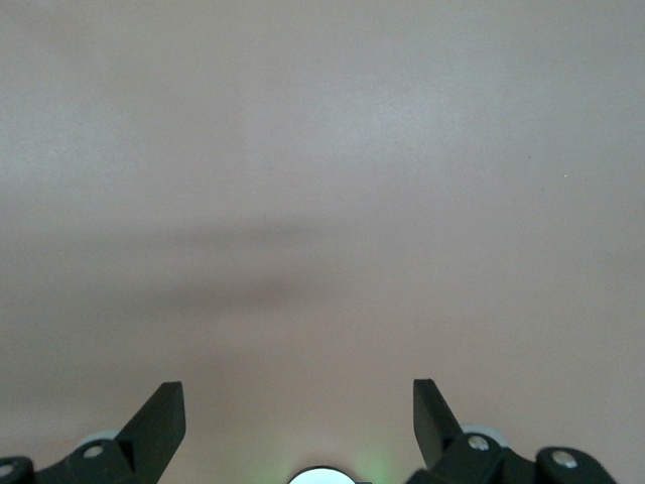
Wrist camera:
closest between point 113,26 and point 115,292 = point 113,26
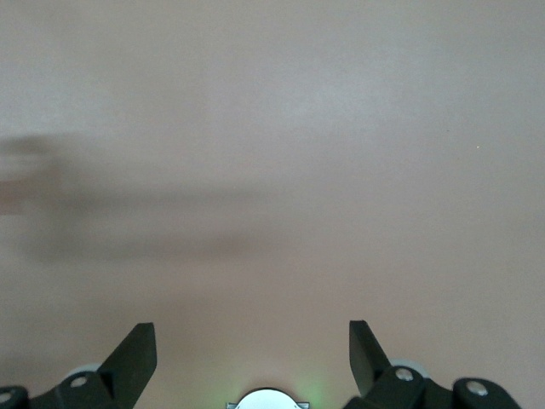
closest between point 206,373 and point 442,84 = point 442,84
